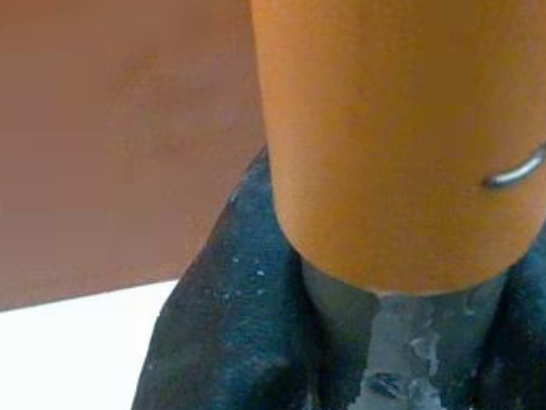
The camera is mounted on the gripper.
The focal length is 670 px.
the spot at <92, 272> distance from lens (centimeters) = 96.0
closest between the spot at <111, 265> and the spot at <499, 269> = spot at <499, 269>
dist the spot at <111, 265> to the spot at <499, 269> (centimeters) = 92.8
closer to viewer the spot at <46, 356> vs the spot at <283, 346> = spot at <283, 346>
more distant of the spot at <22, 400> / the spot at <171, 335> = spot at <22, 400>
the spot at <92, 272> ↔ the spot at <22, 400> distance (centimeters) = 18.2
